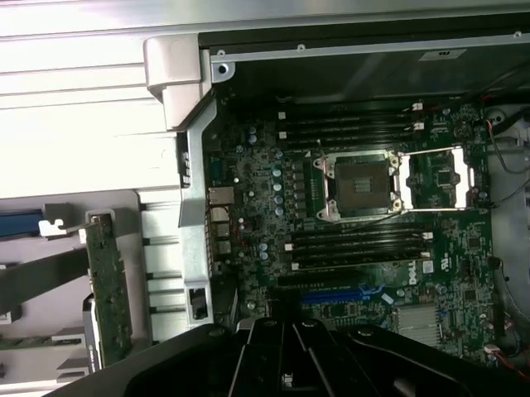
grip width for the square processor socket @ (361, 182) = 5.8 cm.
